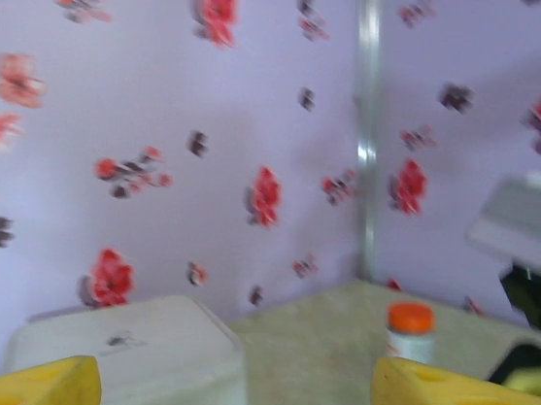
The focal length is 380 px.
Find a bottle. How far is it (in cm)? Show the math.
Pixel: (410, 320)
Endpoints: (388, 331), (433, 333)
Size in pixels = √((433 − 388)² + (333 − 331)²) = 45 px
True size ≈ 5.0 cm
Depth = focal length × true size / size in pixels = 380 × 5.0 / 45 = 42.2 cm
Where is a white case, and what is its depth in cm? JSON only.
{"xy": [170, 361], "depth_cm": 40.7}
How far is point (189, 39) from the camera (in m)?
0.627
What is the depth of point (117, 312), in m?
0.540
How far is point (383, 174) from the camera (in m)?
0.863
